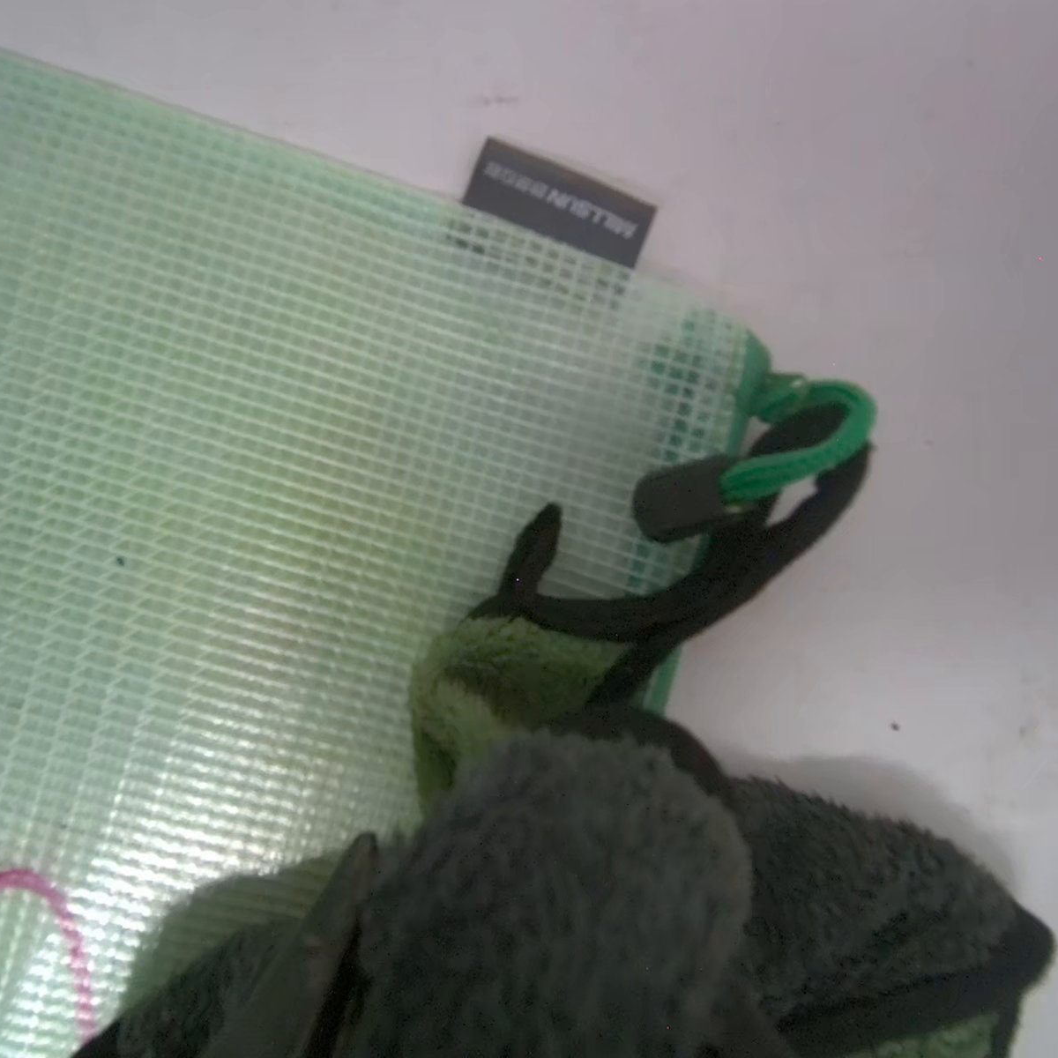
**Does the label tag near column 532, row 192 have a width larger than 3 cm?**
No.

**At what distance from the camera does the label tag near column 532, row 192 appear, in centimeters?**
Approx. 11.6 cm.

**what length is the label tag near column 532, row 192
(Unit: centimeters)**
Approx. 3.6 cm.

